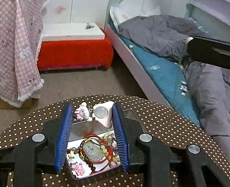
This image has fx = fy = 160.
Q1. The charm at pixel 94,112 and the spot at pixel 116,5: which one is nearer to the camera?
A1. the charm at pixel 94,112

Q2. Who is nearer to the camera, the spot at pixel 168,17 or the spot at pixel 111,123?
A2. the spot at pixel 111,123

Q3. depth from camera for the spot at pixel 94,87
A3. 1.46 metres

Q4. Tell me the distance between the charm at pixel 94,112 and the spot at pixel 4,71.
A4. 0.91 metres

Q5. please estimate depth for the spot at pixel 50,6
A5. 1.28 metres

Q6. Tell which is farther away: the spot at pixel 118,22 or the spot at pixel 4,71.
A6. the spot at pixel 118,22

